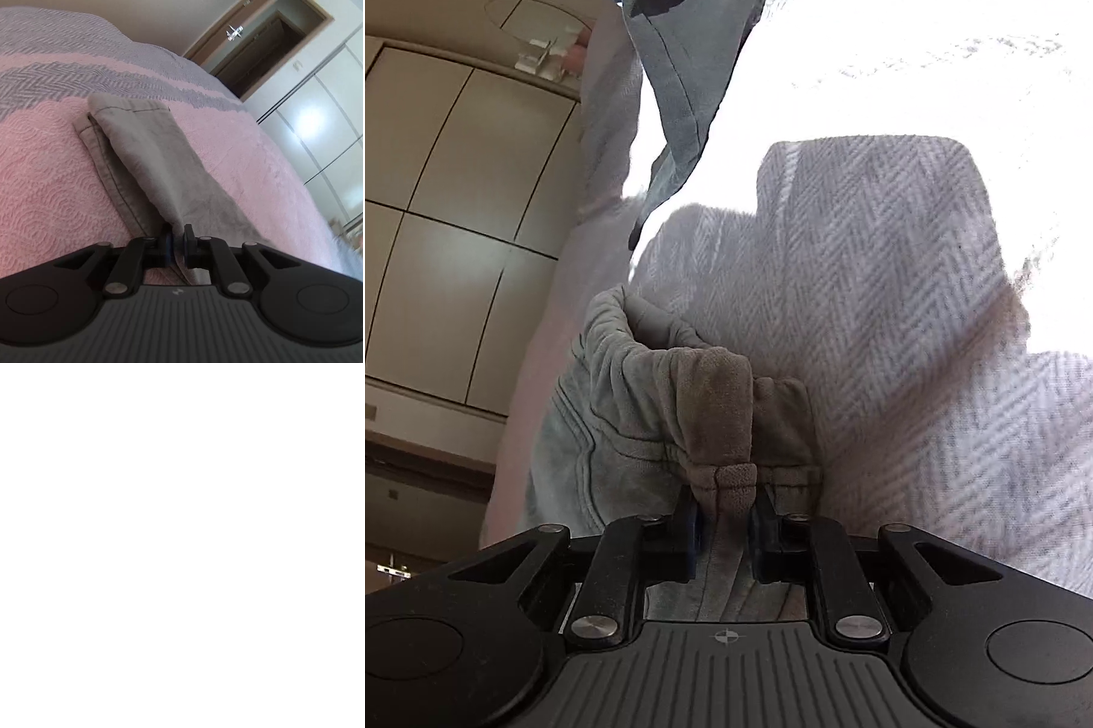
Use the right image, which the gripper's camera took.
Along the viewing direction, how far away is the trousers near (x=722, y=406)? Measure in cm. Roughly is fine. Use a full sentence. From the lens, the trousers near (x=722, y=406) is about 13 centimetres away.
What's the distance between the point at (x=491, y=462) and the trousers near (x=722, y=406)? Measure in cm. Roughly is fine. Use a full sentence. The Euclidean distance from the point at (x=491, y=462) to the trousers near (x=722, y=406) measures 244 centimetres.
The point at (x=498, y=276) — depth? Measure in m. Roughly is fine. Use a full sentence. The distance from the camera to the point at (x=498, y=276) is 2.07 metres.
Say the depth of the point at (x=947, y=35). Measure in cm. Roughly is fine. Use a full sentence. The z-distance from the camera to the point at (x=947, y=35) is 16 centimetres.
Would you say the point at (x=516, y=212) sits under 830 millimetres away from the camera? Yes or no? No
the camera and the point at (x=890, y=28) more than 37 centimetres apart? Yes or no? No
